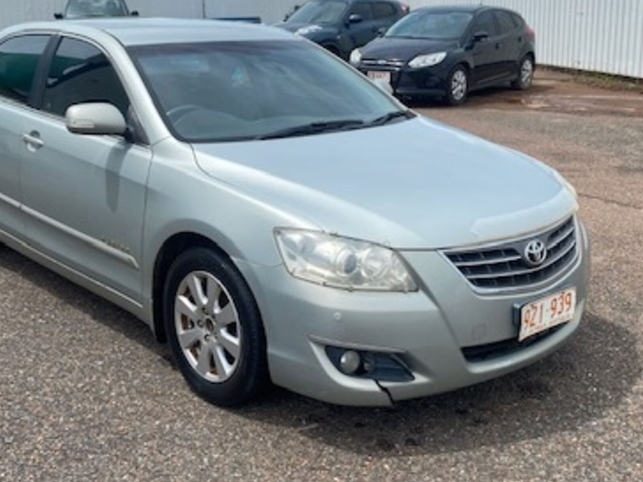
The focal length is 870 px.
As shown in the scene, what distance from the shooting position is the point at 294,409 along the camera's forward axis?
3620 millimetres

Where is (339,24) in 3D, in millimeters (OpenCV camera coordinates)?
(340, -4121, 16319)

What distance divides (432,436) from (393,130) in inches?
61.8

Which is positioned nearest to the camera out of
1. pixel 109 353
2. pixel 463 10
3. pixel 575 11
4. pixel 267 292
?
pixel 267 292

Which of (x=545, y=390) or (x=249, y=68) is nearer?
(x=545, y=390)

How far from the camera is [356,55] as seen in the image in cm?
1356

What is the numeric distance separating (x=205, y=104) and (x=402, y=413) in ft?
5.54

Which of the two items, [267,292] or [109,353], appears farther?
[109,353]

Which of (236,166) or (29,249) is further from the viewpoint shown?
(29,249)

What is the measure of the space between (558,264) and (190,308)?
1.53m

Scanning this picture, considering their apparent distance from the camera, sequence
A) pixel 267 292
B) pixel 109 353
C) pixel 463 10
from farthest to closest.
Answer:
pixel 463 10
pixel 109 353
pixel 267 292

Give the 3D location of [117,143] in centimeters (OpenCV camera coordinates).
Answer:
(-93, -45, 398)

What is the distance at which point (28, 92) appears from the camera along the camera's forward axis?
475cm

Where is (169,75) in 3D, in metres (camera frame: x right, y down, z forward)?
(-0.74, -0.81, 4.20)

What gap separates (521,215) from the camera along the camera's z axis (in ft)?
11.2

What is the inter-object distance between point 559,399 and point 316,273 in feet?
4.21

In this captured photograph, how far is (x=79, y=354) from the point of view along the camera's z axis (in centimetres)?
416

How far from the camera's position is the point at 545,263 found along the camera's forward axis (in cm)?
346

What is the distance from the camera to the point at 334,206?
3261 mm

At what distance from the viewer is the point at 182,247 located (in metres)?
3.65

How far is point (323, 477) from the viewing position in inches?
124

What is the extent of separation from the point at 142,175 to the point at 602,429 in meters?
2.17

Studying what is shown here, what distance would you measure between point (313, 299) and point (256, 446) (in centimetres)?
64
